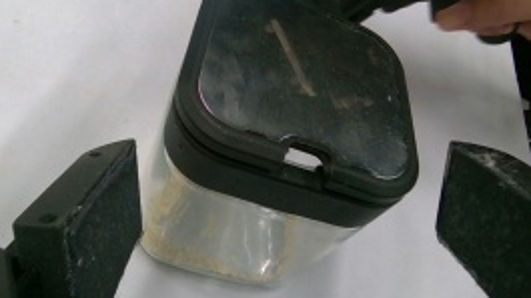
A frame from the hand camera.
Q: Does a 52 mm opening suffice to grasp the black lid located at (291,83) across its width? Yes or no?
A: No
